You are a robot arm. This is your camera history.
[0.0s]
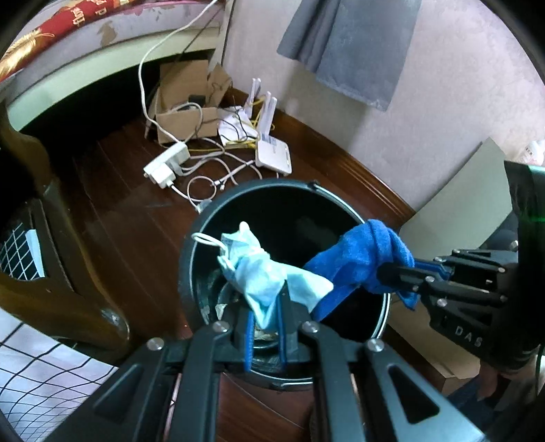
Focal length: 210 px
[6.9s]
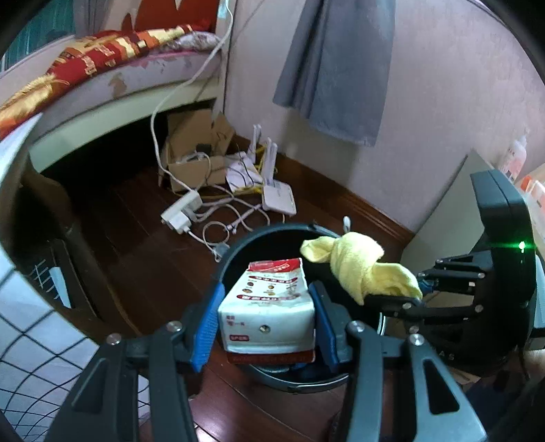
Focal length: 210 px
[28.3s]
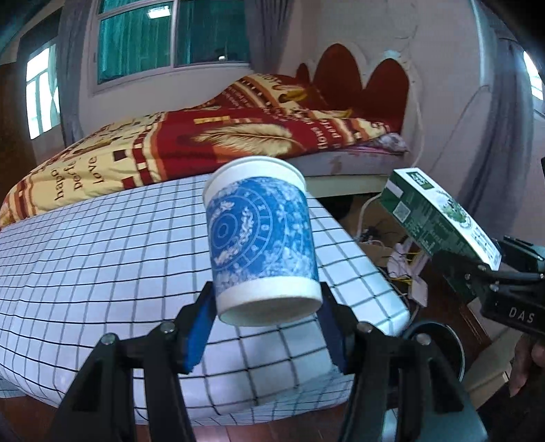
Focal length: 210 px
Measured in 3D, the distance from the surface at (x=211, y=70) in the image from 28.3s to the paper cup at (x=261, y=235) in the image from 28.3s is 213.5 cm.
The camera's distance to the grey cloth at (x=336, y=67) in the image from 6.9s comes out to 37.3 cm.
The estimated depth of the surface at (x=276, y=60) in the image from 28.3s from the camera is 163.8 cm.
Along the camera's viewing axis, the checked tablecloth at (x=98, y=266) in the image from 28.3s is 27.1 cm out.
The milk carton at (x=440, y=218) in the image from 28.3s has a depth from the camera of 12.5 cm.
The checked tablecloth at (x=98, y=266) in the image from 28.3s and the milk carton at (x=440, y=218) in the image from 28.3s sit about 46.7 cm from each other.
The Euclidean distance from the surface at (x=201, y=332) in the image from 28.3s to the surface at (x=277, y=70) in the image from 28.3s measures 226.0 cm.
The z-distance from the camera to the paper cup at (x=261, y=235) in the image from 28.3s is 9.2 cm.
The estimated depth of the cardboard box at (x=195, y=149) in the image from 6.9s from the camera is 85.0 cm.
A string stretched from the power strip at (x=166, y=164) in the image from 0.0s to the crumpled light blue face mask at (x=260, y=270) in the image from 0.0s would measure 49.9 cm.
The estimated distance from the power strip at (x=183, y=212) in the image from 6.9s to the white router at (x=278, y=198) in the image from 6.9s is 30.7 cm.
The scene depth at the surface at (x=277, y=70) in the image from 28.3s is 171.9 cm.
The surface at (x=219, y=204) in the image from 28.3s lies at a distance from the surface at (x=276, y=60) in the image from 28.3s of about 220.4 cm.
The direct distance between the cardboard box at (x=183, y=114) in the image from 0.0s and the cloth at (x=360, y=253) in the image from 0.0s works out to 62.7 cm.
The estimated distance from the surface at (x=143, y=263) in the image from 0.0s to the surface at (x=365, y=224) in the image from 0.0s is 43.8 cm.
